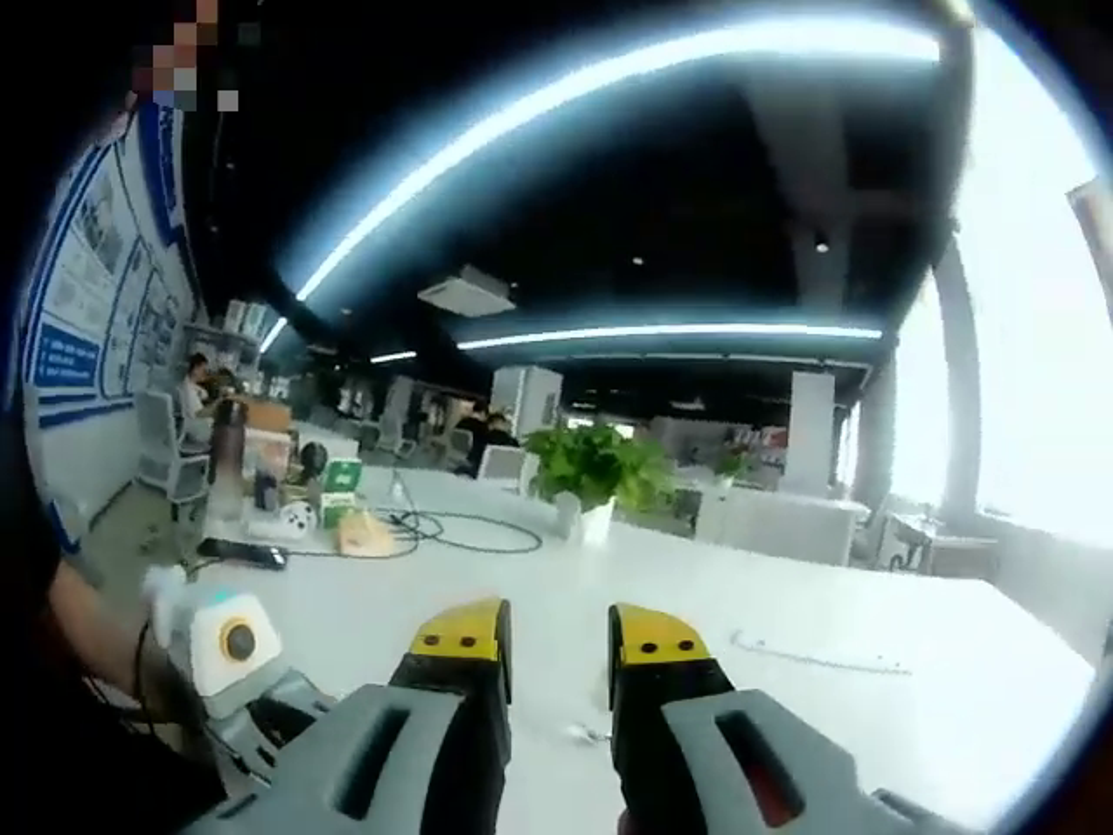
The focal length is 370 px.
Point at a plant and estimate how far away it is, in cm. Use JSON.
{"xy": [588, 461], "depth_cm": 85.5}
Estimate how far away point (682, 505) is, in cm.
335.0
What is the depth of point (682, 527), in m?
3.226
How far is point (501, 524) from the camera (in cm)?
99.5
